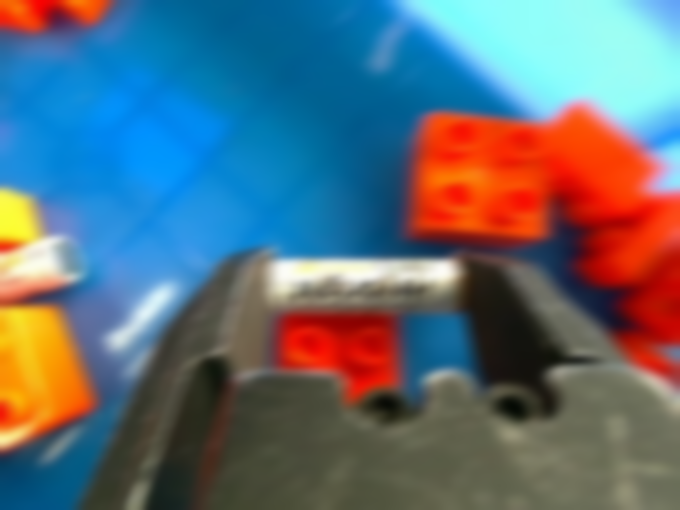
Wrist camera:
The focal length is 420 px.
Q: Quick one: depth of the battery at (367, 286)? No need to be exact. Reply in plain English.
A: Somewhere near 10 centimetres.
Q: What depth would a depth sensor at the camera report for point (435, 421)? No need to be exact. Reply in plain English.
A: 5 centimetres.
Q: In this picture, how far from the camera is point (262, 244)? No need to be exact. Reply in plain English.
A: About 12 centimetres from the camera.
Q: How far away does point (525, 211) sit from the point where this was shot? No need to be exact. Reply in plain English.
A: Roughly 10 centimetres.
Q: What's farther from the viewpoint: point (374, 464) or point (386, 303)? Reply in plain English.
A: Point (386, 303) sits farther back.
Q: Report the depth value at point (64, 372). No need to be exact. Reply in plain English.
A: Its depth is about 11 centimetres.
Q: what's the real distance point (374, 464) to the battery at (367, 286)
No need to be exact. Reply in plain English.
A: I get 6 centimetres.
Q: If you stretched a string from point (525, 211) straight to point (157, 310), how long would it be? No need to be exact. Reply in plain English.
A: It comes to 10 centimetres.
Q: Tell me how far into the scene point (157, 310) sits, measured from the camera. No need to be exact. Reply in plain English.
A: Estimated at 12 centimetres.
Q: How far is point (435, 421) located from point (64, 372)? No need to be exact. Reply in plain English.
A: That's roughly 10 centimetres.
